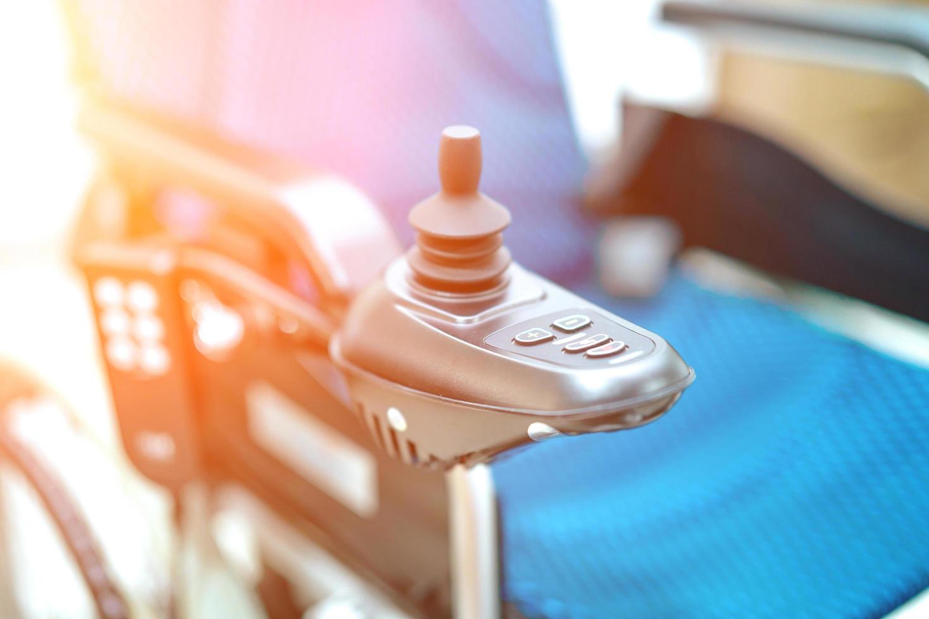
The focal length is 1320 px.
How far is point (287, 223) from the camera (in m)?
0.623
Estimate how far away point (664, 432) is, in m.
0.819
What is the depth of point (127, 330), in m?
0.726
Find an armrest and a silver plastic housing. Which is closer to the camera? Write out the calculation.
Armrest: pixel (252, 191), depth ≈ 63.9 cm
Silver plastic housing: pixel (488, 372), depth ≈ 50.2 cm
Compare the depths: 50.2 < 63.9
Closer to the camera: silver plastic housing
